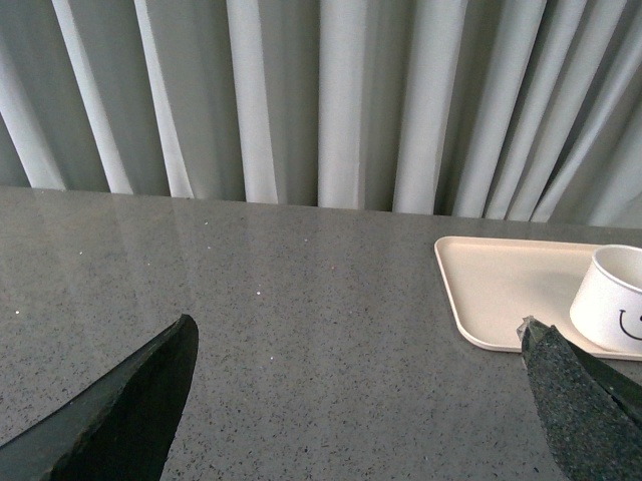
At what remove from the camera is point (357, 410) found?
1.151 feet

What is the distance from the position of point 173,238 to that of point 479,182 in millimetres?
484

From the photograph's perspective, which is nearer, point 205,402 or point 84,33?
point 205,402

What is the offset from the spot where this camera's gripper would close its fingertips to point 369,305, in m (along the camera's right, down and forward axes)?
(0.050, 0.048, 0.372)

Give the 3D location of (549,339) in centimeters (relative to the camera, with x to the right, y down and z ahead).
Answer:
(5.1, 2.1, 8.9)

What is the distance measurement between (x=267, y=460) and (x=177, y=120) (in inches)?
20.01

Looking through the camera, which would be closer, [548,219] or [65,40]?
[65,40]

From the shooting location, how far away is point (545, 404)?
8.8 centimetres

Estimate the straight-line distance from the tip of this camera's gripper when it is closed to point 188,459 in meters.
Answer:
0.277

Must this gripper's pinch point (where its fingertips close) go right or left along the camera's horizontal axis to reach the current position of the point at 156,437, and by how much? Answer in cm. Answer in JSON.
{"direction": "left", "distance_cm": 4.2}

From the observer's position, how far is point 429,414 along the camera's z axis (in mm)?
349

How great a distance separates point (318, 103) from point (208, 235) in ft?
0.891

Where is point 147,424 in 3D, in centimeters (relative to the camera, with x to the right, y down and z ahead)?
(-3.3, 3.5, 7.7)

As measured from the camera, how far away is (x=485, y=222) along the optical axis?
25.93 inches

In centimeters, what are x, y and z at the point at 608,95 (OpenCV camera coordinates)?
(39.4, -20.6, 54.2)

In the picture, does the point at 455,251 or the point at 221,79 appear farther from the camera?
the point at 221,79

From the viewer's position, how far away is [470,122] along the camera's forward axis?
60.3cm

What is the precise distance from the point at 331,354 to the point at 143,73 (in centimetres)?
52.0

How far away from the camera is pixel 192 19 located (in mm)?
568

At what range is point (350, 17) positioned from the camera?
0.522m

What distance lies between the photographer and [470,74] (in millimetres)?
575

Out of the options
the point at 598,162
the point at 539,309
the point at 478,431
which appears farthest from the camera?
the point at 598,162

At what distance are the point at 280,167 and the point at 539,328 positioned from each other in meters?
0.606

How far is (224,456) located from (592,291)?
395 millimetres

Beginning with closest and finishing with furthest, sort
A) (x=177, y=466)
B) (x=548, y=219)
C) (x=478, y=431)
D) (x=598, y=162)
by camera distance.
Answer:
(x=177, y=466) → (x=478, y=431) → (x=598, y=162) → (x=548, y=219)

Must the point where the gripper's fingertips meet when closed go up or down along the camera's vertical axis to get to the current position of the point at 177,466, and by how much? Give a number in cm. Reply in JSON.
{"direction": "down", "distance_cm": 14.8}

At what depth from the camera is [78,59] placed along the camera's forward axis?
583 millimetres
